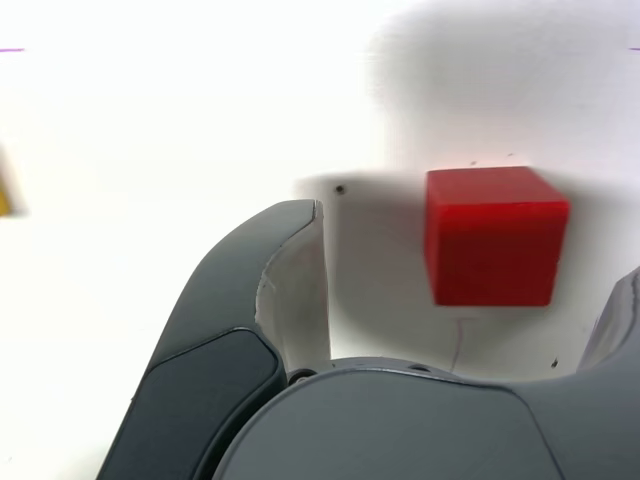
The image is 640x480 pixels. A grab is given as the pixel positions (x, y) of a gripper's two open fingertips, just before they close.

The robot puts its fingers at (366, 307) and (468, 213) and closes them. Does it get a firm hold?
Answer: No

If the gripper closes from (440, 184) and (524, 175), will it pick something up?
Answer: No

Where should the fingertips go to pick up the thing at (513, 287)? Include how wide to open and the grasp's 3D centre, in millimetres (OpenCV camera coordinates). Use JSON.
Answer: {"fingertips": [[373, 205], [600, 163]], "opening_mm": 85, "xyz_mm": [64, -22, 152]}

